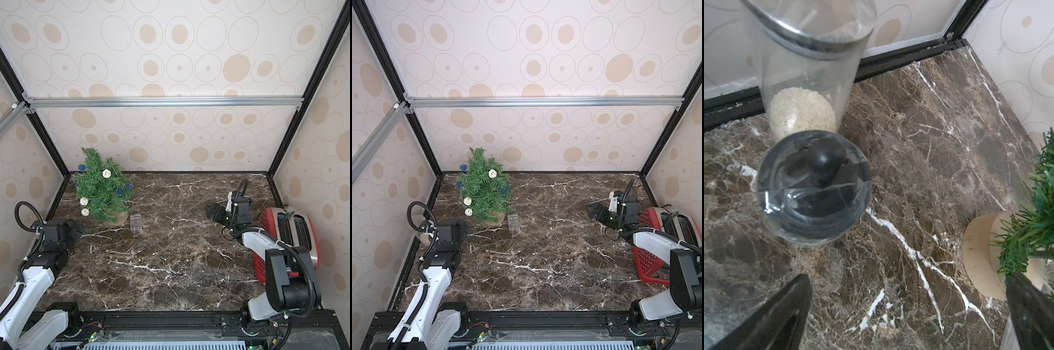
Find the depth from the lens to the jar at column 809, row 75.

0.116 m

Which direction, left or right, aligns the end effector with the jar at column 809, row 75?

left

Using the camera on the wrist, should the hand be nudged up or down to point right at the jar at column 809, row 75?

up

